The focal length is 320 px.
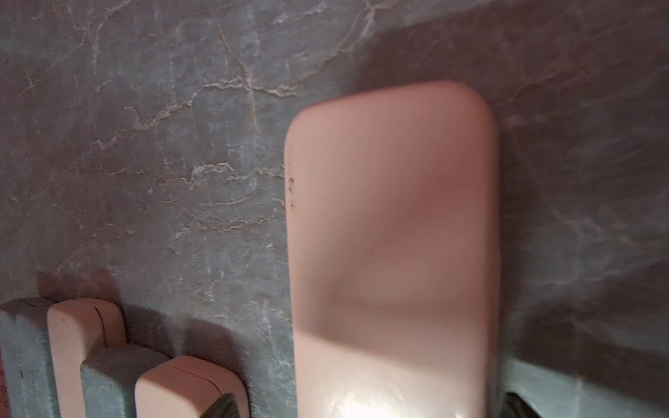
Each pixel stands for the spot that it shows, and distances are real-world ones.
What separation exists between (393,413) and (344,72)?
11.9cm

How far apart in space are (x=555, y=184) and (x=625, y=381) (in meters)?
0.057

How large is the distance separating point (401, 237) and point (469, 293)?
0.079 feet

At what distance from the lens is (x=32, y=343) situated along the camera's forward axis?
29.9 cm

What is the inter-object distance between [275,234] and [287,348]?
2.17 inches

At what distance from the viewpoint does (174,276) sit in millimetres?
222

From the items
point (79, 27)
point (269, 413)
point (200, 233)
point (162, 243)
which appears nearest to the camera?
point (269, 413)

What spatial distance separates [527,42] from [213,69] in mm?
151

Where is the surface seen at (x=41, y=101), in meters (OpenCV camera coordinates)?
(-0.270, -0.091, 0.335)

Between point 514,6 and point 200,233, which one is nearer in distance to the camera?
point 514,6

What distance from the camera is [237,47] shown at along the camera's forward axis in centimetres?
17.1

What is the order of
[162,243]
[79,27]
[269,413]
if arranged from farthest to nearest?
[79,27] > [162,243] > [269,413]

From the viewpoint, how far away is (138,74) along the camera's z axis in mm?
229

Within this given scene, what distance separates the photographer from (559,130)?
9.0 cm

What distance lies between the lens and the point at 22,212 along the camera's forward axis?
39.8 centimetres

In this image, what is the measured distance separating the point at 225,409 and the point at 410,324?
5.5 centimetres

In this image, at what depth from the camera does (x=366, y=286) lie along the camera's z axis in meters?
0.101

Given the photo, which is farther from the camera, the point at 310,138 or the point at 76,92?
the point at 76,92

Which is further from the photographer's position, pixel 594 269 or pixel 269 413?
pixel 269 413

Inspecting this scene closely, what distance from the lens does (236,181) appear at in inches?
7.03

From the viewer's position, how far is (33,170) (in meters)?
0.363

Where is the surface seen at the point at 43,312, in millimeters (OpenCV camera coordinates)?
(-255, 87, 306)

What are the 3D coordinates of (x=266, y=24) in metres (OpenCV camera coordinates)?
(-0.030, -0.079, 0.158)
